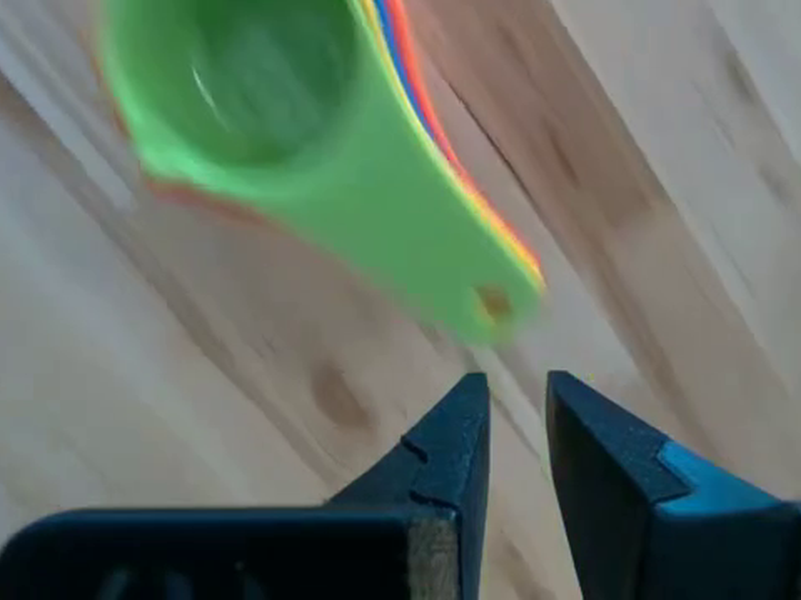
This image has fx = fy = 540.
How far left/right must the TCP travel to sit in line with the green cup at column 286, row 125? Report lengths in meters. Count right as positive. -0.063
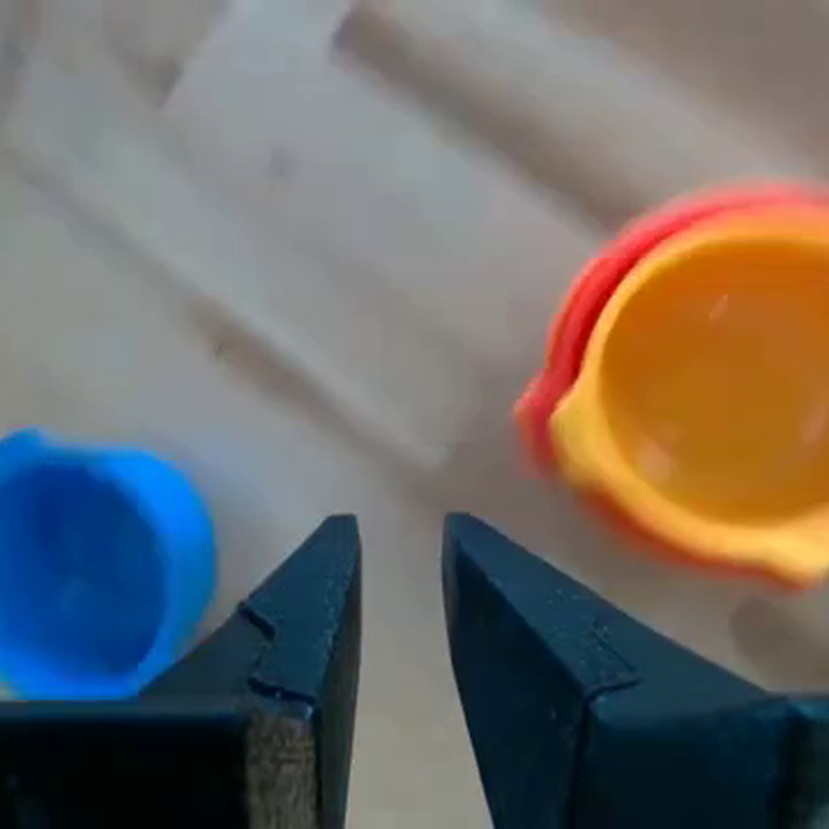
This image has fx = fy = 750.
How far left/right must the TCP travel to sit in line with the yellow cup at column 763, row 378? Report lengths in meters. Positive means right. +0.088
